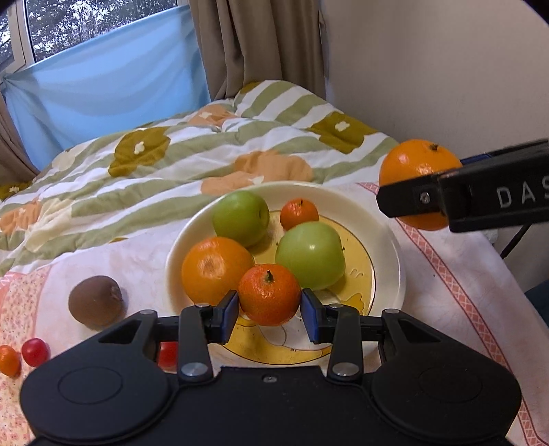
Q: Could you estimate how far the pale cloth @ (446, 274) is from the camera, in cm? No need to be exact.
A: 21 centimeters.
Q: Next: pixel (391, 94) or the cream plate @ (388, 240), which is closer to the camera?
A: The cream plate @ (388, 240), I think.
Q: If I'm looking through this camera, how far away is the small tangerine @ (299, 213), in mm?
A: Roughly 236 millimeters.
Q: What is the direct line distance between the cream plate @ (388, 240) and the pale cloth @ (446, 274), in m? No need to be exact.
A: The distance is about 0.08 meters.
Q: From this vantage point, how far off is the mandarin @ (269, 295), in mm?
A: Its depth is about 134 millimeters.
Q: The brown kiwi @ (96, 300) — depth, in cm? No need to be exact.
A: 19 centimeters, roughly.
